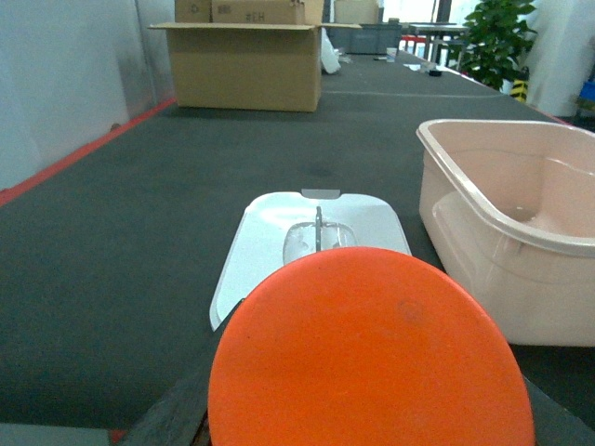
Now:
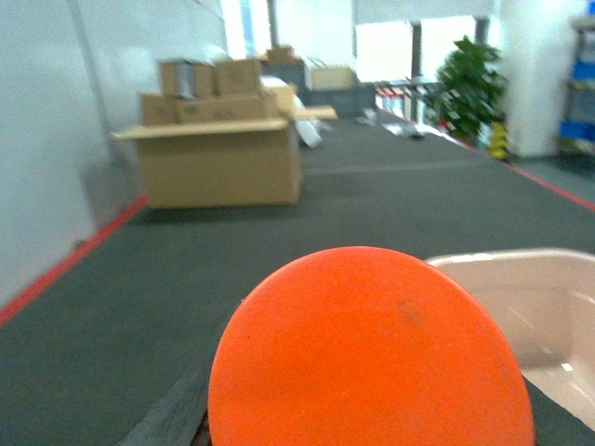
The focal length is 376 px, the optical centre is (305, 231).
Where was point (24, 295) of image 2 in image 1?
[74, 157]
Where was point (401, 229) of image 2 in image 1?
[410, 137]
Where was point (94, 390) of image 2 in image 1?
[149, 212]
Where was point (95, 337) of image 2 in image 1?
[143, 184]
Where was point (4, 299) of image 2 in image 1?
[58, 157]
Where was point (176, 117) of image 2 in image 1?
[208, 17]
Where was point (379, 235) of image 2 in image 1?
[391, 139]
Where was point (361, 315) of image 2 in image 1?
moved
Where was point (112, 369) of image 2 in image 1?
[161, 202]
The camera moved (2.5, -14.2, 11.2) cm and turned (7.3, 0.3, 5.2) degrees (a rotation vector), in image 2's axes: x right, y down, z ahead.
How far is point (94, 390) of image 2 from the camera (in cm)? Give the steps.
Match in image 1: (149, 212)
Lens distortion: small
With the camera's turn undone = (149, 212) rotated by (-7.3, -0.3, -5.2) degrees = (147, 274)
Disparity in y = 274 - 390 = -116 px
Pixels from centre = 274 - 231 = 43 px
Depth = (focal length · move down - pixels from centre · move ahead) / disparity = (376 · (-14.2) - 43 · 11.2) / (-116) = (-5339.2 - 481.6) / (-116) = -5820.8 / (-116) = 50.2 cm
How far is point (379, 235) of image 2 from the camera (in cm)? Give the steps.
Match in image 1: (391, 139)
Lens distortion: small
With the camera's turn undone = (391, 139) rotated by (-7.3, -0.3, -5.2) degrees = (381, 181)
Disparity in y = 181 - 235 = -54 px
Pixels from centre = 181 - 231 = -50 px
Depth = (focal length · move down - pixels from centre · move ahead) / disparity = (376 · (-14.2) - (-50) · 11.2) / (-54) = (-5339.2 - (-560)) / (-54) = -4779.2 / (-54) = 88.5 cm
